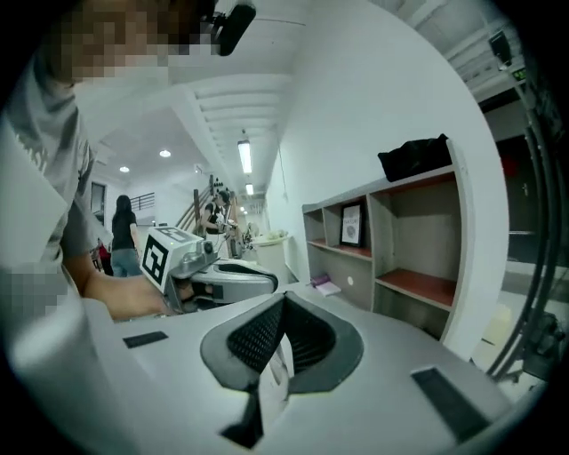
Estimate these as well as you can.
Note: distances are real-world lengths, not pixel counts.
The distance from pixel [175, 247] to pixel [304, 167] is 121.4 cm.
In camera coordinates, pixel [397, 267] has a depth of 39.2 cm.
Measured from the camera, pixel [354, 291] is 66.5 cm away.
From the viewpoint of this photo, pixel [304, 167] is 115.7 cm away.
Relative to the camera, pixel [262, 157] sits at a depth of 301.8 cm.
